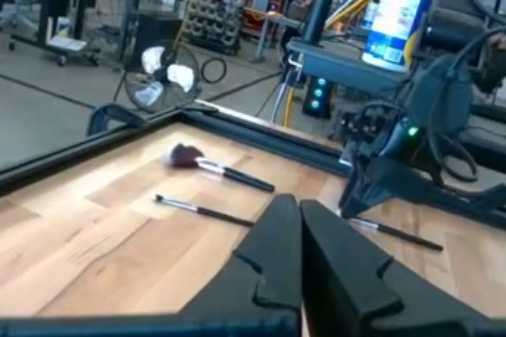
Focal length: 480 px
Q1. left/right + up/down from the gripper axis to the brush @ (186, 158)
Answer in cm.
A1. To line the gripper up with the brush @ (186, 158) in its own frame, it should move 8.5 cm to the left and 12.8 cm down.

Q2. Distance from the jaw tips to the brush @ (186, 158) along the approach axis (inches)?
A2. Estimated 13.4 in.

